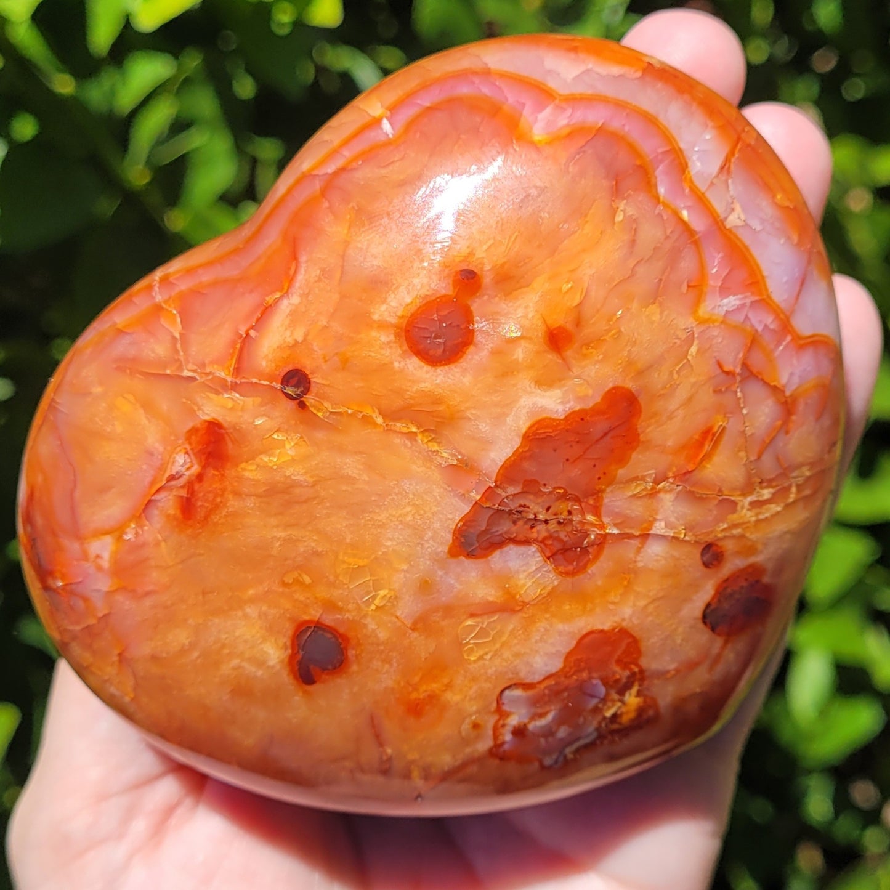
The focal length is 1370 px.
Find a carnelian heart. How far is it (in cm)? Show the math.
Pixel: (457, 441)
Edges: (101, 697), (799, 198)
Size in the image = sqrt((799 - 101)**2 + (697 - 198)**2) = 858 px
Actual size ~ 12.3 cm
Depth = focal length * actual size / size in the image = 1370 * 12.3 / 858 = 19.6 cm
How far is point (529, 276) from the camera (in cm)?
19.6
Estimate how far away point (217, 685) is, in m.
0.196
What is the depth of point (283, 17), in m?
0.222
